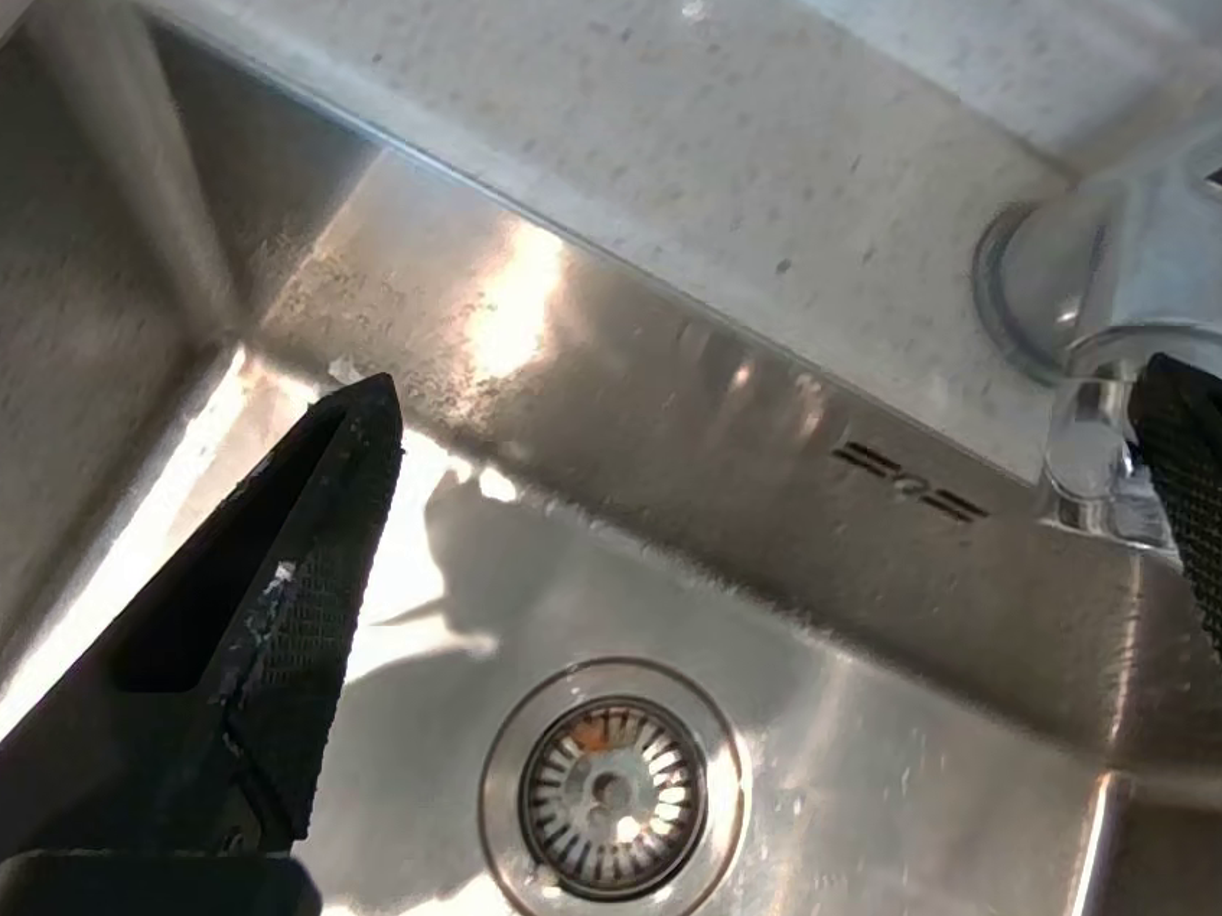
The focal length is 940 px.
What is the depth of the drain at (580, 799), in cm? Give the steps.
Physical span ≈ 12.2 cm
Opposite edges: (481, 799), (743, 799)
Apparent span = 743 - 481 = 262 px
Depth = focal length * physical span / apparent span = 940 * 12.2 / 262 = 43.8 cm
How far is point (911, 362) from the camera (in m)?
0.26
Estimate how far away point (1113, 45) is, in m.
0.25
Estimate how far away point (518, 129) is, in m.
0.24
